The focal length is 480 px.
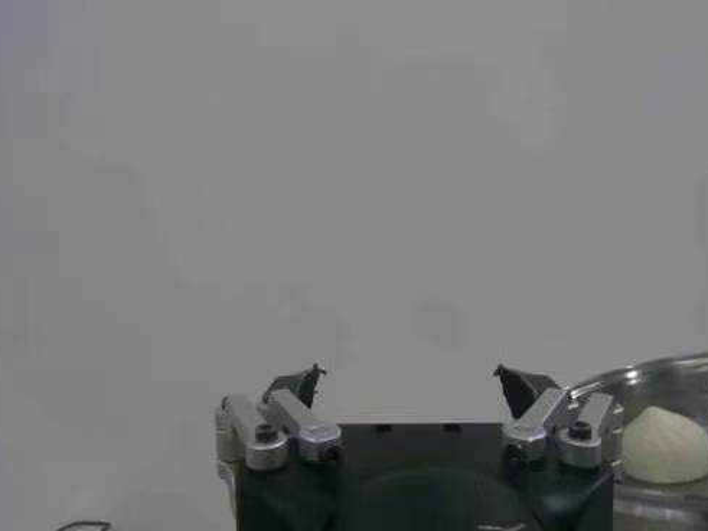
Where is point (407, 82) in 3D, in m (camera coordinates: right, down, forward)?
(0.066, -0.222, 0.580)

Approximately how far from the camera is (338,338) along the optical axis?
1.940ft

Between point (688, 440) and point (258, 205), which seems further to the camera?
point (258, 205)

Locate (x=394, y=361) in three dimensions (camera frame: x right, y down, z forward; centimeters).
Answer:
(5.1, 12.0, 59.3)

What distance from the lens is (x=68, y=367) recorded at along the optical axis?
59.2cm

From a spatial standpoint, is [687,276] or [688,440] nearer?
[688,440]

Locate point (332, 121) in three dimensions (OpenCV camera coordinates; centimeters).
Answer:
(-2.5, -17.3, 58.2)

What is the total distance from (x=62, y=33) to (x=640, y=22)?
2.279ft

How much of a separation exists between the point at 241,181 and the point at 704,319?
618 millimetres

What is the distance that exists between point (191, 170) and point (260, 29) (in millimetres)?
187

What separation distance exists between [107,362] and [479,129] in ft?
1.77

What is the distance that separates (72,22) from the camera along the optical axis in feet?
1.87

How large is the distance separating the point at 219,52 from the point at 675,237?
0.62 meters

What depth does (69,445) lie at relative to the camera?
1.960ft

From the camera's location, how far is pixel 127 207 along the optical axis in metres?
0.58

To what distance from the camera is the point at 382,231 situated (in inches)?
23.14

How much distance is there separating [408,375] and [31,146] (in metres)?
0.53

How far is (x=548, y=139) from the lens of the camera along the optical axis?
588mm

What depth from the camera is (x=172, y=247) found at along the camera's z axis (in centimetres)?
58.5

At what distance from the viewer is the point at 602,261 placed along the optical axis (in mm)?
596
